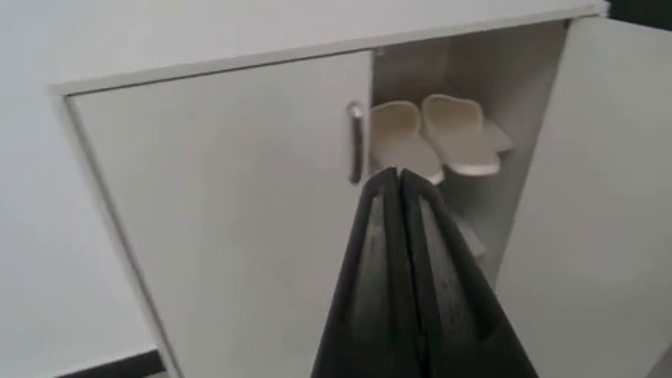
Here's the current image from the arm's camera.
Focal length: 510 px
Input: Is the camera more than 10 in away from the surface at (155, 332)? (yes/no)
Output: Yes.
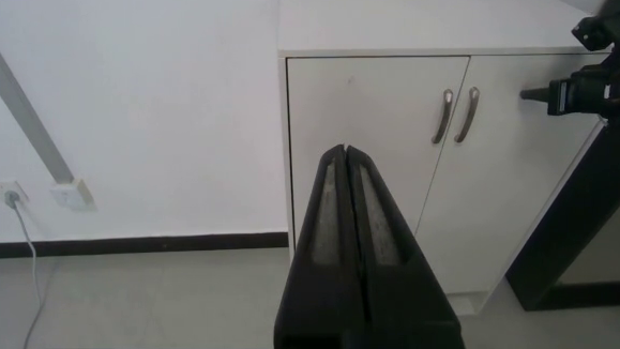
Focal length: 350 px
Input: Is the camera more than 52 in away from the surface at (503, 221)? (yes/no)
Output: No.
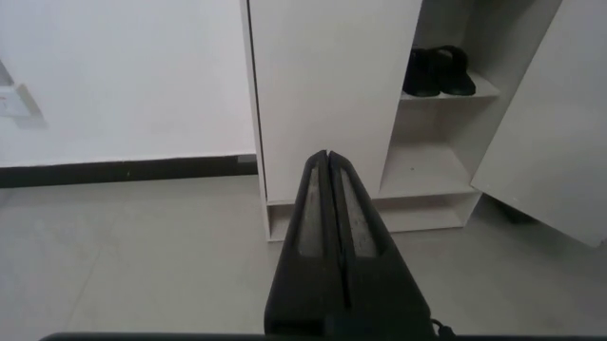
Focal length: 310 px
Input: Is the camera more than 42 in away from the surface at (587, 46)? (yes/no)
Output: No.
